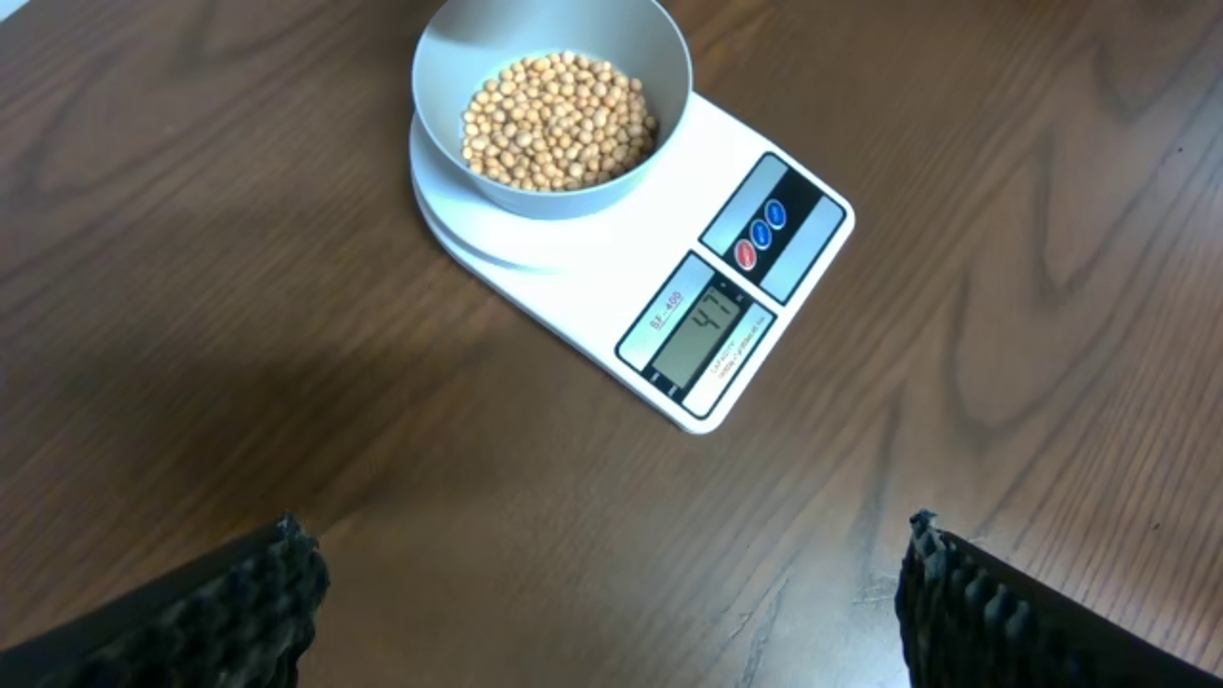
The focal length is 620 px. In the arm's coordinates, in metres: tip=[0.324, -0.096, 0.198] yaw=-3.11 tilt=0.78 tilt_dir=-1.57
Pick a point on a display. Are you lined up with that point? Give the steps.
Display: pixel (715, 312)
Going straight down, the gripper lands at: (600, 555)
Gap right in the image ≈ 0.056 m
Gap up in the image ≈ 0.115 m
Image right, in the arm's axes = (cos(yaw), sin(yaw)) = (cos(-3.11), sin(-3.11)) = (-1.000, -0.032)
Image up, in the arm's axes = (-sin(yaw), cos(yaw)) = (0.032, -1.000)
Move = gap right * image right + gap up * image up = 0.056 * (-1.000, -0.032) + 0.115 * (0.032, -1.000) = (-0.052, -0.117) m
Target = tip + move = (0.324, -0.096) + (-0.052, -0.117) = (0.272, -0.213) m
Length of the move = sqrt((-0.052)^2 + (-0.117)^2) = 0.128 m
Lined up (within 0.02 m)? 0.128 >= 0.02, so no
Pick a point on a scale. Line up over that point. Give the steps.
Scale: pixel (669, 279)
Going straight down, the gripper lands at: (600, 555)
Gap right in the image ≈ 0.033 m
Gap up in the image ≈ 0.130 m
Image right, in the arm's axes = (cos(yaw), sin(yaw)) = (cos(-3.11), sin(-3.11)) = (-1.000, -0.032)
Image up, in the arm's axes = (-sin(yaw), cos(yaw)) = (0.032, -1.000)
Move = gap right * image right + gap up * image up = 0.033 * (-1.000, -0.032) + 0.130 * (0.032, -1.000) = (-0.029, -0.131) m
Target = tip + move = (0.324, -0.096) + (-0.029, -0.131) = (0.295, -0.227) m
Length of the move = sqrt((-0.029)^2 + (-0.131)^2) = 0.134 m
Lined up before moving (within 0.02 m)? 0.134 >= 0.02, so no
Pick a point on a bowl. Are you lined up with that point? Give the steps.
Bowl: pixel (486, 31)
Going straight down, the gripper lands at: (600, 555)
Gap right in the image ≈ -0.058 m
Gap up in the image ≈ 0.236 m
Image right, in the arm's axes = (cos(yaw), sin(yaw)) = (cos(-3.11), sin(-3.11)) = (-1.000, -0.032)
Image up, in the arm's axes = (-sin(yaw), cos(yaw)) = (0.032, -1.000)
Move = gap right * image right + gap up * image up = -0.058 * (-1.000, -0.032) + 0.236 * (0.032, -1.000) = (0.066, -0.234) m
Target = tip + move = (0.324, -0.096) + (0.066, -0.234) = (0.390, -0.330) m
Length of the move = sqrt(0.066^2 + (-0.234)^2) = 0.243 m
Lined up (within 0.02 m)? 0.243 >= 0.02, so no
